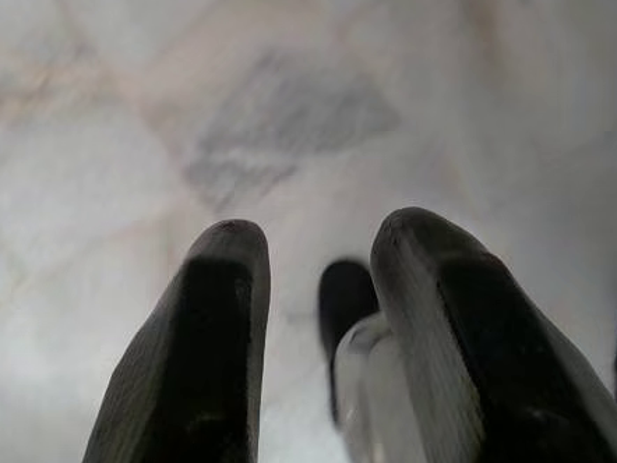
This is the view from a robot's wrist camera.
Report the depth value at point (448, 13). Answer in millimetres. 678
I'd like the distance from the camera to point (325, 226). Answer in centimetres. 67.2
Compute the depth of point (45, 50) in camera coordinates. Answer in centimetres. 69.8
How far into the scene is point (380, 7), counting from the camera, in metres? 0.676
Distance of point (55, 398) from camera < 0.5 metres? No.
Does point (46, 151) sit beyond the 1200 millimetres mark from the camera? No.
